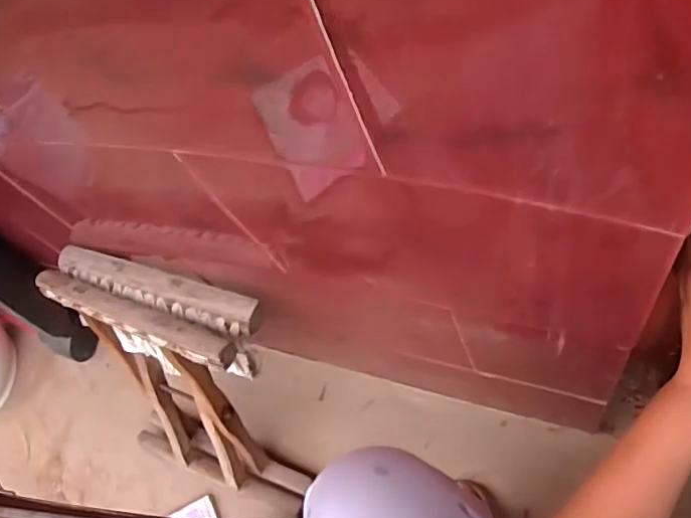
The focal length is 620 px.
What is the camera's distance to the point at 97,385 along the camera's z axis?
1071 millimetres

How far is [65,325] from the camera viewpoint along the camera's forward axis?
104.2 cm

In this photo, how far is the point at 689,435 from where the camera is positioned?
0.320 m

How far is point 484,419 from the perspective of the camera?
83.9cm

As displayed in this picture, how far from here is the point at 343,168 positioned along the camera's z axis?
82.3cm

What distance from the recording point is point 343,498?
0.372 m

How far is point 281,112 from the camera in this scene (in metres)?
0.851

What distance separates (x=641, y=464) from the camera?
12.71 inches

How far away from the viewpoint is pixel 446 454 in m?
0.822
